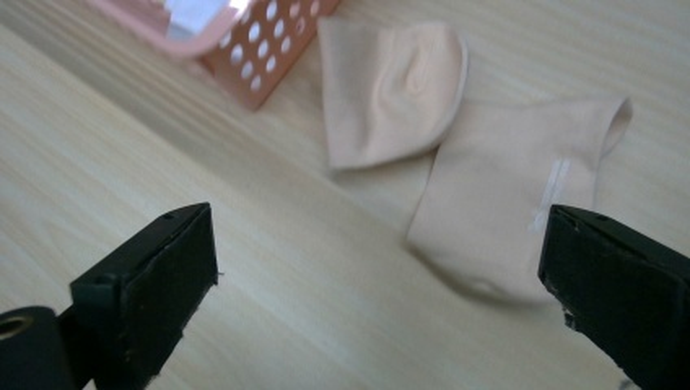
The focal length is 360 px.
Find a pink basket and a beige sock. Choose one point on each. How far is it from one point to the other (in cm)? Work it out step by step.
Pink basket: at (243, 52), depth ≈ 18.3 cm
Beige sock: at (516, 164), depth ≈ 20.3 cm
Difference across the image ≈ 16.2 cm
Depth difference = 20.3 - 18.3 = 2.0 cm
Total distance = √(difference across the image² + depth difference²) = √(16.2² + 2.0²) = 16.3 cm
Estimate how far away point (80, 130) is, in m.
0.246
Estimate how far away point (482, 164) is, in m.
0.205
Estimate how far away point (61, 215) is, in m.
0.235
